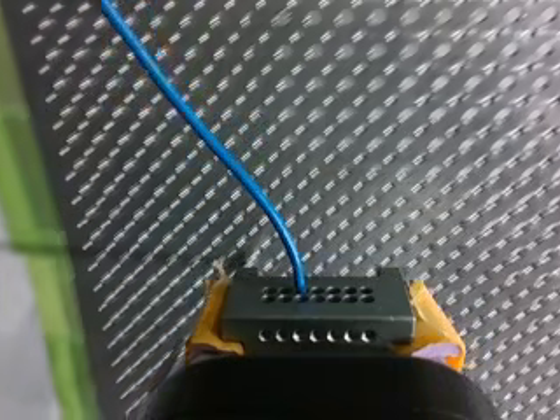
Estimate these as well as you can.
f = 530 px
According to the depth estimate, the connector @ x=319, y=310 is 0.11 m from the camera.
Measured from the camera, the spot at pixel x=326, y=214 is 0.38 m away.
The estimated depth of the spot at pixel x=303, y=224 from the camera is 0.39 m.
